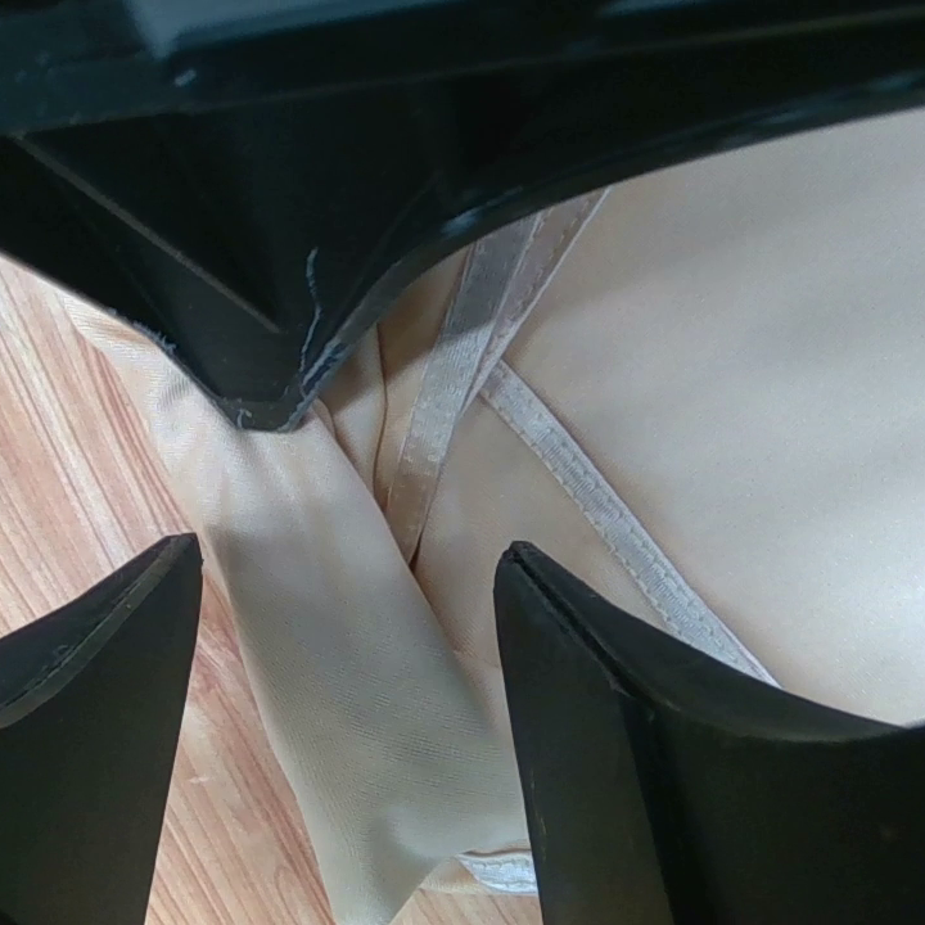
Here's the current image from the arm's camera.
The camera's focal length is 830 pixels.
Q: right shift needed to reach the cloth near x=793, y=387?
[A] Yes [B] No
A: [A] Yes
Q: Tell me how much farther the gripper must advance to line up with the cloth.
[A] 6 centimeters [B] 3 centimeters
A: [B] 3 centimeters
